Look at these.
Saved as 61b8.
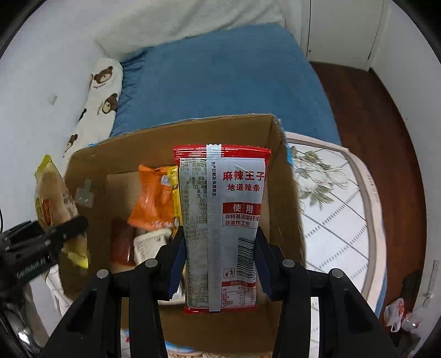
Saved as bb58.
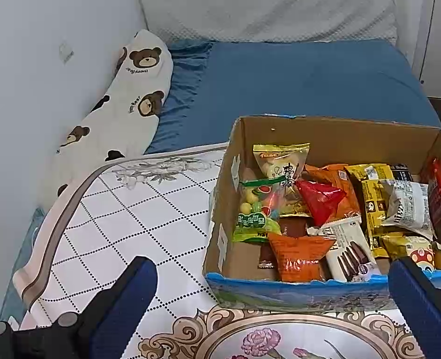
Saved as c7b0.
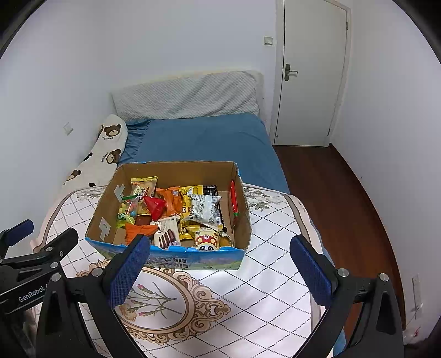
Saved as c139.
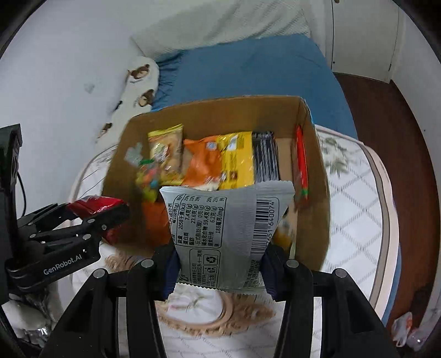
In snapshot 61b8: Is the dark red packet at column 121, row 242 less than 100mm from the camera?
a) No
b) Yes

a

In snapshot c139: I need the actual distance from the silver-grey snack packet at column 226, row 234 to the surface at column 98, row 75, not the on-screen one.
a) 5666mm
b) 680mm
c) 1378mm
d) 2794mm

c

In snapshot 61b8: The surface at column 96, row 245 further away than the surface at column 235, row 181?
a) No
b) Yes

b

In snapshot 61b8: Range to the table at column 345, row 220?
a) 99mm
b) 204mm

b

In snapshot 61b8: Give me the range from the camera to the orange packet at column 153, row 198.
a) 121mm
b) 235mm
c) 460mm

b

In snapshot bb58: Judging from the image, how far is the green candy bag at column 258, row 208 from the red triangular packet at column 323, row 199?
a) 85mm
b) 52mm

a

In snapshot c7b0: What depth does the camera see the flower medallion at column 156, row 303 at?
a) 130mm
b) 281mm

b

